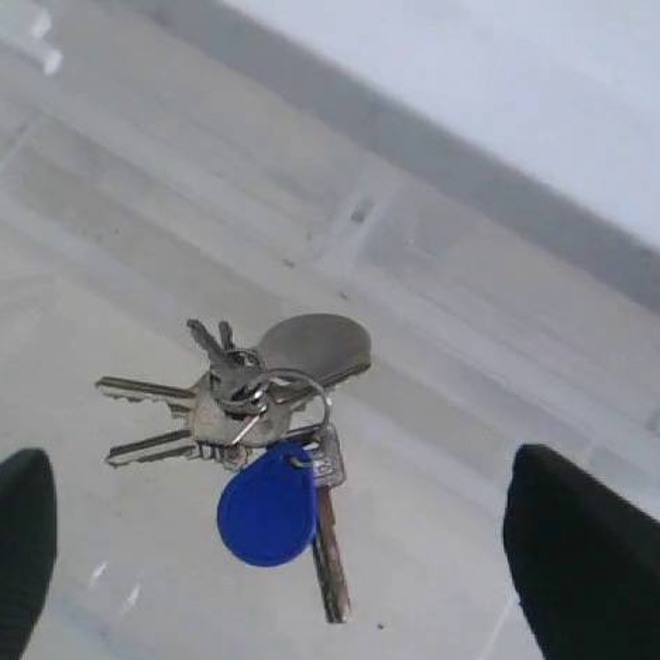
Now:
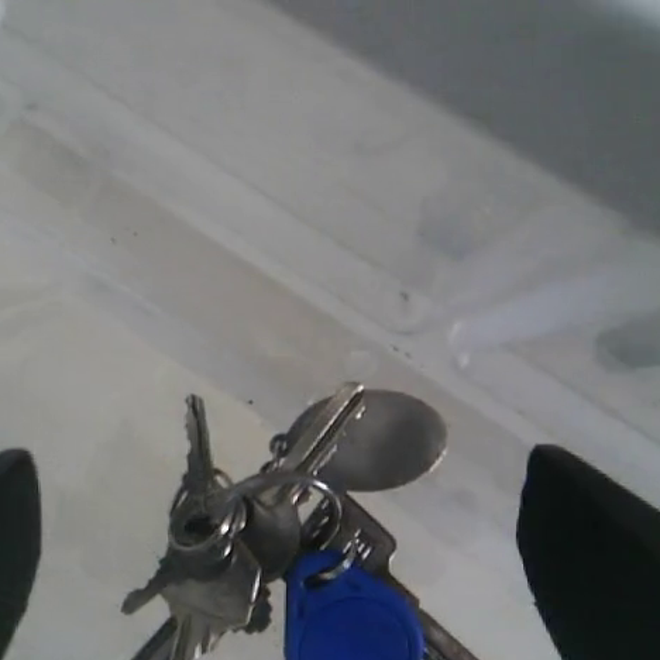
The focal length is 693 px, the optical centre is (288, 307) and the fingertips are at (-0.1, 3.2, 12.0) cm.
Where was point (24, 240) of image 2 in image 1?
[29, 241]
